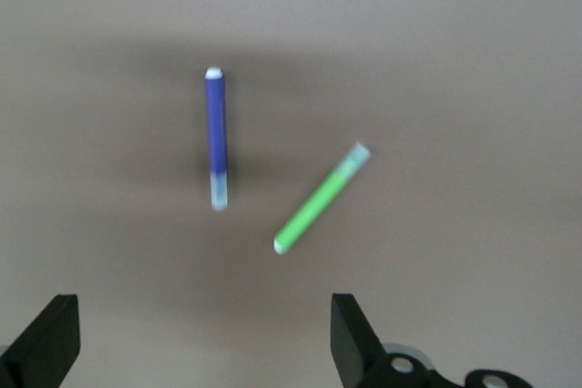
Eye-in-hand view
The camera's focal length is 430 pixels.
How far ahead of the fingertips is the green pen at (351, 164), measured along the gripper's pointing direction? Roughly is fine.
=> 23 cm
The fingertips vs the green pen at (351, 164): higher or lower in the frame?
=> lower
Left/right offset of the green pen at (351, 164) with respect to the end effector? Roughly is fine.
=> right: 12 cm
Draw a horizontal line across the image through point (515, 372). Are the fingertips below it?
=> no
